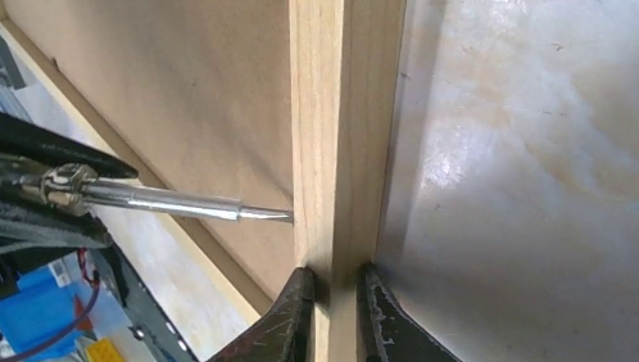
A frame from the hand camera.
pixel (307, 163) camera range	0.12 meters.
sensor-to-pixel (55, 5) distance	0.29 meters.
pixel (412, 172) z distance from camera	0.12 meters.
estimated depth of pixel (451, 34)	0.09 meters.
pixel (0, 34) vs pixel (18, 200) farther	Pixel (0, 34).
